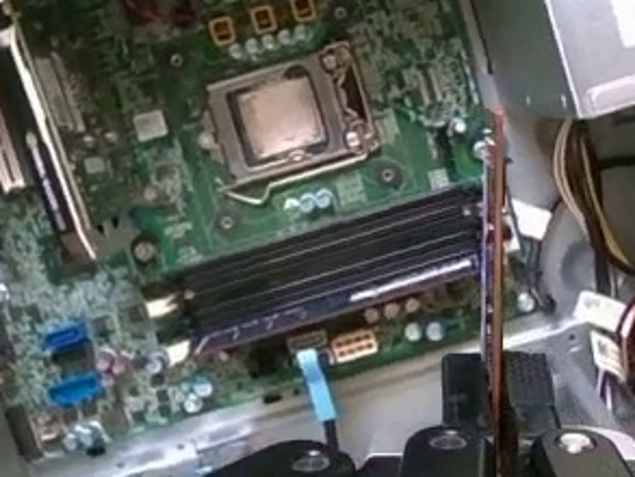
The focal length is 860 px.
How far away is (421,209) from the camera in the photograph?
0.380 metres

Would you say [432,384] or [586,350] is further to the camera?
[432,384]

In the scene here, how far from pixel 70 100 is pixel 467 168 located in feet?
0.553

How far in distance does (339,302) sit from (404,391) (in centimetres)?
7.1

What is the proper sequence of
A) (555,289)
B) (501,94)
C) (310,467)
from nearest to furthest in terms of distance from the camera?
(310,467), (501,94), (555,289)

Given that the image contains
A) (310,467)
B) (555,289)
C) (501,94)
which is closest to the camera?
(310,467)

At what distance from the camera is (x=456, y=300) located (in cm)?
39.1

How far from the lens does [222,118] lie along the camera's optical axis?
1.252 feet

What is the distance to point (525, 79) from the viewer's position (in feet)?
0.989

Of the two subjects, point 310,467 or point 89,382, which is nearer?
point 310,467

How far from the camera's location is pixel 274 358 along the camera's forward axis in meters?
0.397

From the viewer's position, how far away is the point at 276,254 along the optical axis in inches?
15.26

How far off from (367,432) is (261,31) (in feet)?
0.643

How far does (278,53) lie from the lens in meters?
0.379

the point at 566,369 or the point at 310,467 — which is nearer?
the point at 310,467

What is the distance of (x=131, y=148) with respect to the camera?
389 mm

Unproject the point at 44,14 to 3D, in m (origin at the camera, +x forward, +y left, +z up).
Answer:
(0.337, 0.104, 0.087)

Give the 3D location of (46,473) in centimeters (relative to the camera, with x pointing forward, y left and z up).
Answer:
(42.4, 12.3, -10.7)

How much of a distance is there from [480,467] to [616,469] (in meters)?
0.018

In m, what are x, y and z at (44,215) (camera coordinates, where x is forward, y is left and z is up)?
(0.398, 0.120, 0.011)

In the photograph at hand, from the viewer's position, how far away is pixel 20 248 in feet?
1.319

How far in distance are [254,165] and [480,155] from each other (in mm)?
100

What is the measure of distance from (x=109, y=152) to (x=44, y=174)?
0.142ft
